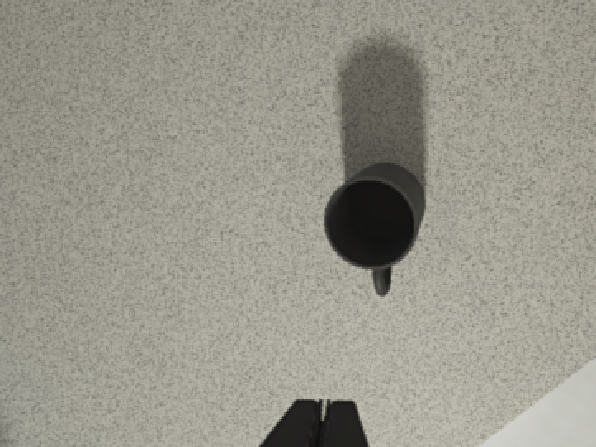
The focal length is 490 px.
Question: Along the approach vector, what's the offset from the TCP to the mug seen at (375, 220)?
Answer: About 38 centimeters.

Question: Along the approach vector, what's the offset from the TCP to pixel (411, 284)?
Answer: About 38 centimeters.

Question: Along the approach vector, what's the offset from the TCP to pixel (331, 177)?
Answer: About 39 centimeters.

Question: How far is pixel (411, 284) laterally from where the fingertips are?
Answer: From here, 5 centimeters to the right.

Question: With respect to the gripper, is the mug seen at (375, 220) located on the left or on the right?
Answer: Hmm, right.

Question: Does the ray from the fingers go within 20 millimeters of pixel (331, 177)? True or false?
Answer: False.

